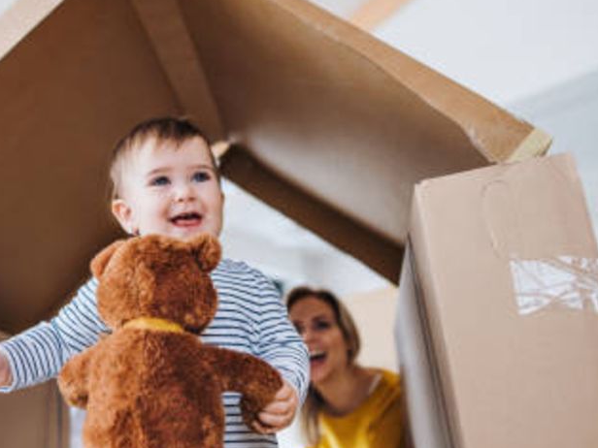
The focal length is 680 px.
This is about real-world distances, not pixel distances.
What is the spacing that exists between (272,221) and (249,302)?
4029 millimetres

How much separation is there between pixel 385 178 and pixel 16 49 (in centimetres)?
48

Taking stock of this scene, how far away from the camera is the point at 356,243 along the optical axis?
1261mm

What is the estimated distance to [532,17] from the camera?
9.11 ft

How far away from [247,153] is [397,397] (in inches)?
20.1

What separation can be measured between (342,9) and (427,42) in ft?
1.46

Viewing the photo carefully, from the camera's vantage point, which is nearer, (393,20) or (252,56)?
(252,56)

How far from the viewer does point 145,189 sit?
2.41 feet

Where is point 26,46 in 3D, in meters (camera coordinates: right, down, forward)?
(-0.30, -0.20, 0.71)

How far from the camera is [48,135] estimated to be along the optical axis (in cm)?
88

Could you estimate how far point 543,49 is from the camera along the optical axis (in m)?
2.71

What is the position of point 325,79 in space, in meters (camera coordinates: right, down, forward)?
(0.03, -0.16, 0.76)

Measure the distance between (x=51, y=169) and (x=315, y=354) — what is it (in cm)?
63

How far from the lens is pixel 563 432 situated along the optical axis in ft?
1.50

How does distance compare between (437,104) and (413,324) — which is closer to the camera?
(437,104)

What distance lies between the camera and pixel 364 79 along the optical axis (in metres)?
0.69

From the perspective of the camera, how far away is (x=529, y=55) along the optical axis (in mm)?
2740

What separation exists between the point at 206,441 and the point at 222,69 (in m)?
0.65

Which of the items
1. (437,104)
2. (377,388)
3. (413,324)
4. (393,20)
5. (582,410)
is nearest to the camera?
(582,410)

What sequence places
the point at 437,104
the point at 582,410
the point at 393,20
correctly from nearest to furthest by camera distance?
the point at 582,410, the point at 437,104, the point at 393,20

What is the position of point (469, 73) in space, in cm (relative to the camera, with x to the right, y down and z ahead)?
(67, -61, 291)

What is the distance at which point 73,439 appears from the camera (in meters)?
1.27

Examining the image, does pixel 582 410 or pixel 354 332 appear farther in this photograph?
pixel 354 332
